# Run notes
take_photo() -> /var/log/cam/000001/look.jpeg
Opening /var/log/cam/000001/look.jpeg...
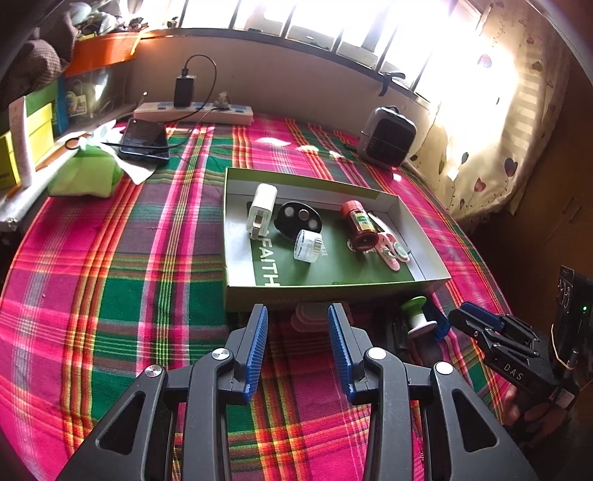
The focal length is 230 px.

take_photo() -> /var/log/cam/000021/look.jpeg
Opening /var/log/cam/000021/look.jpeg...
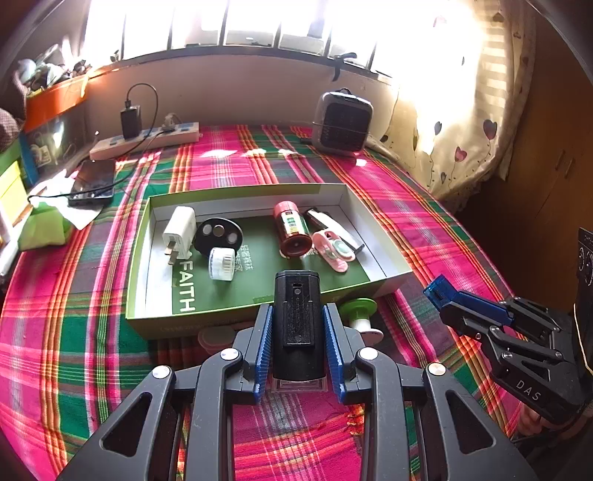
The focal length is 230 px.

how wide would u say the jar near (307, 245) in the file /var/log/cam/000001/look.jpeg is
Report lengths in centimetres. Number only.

2.5

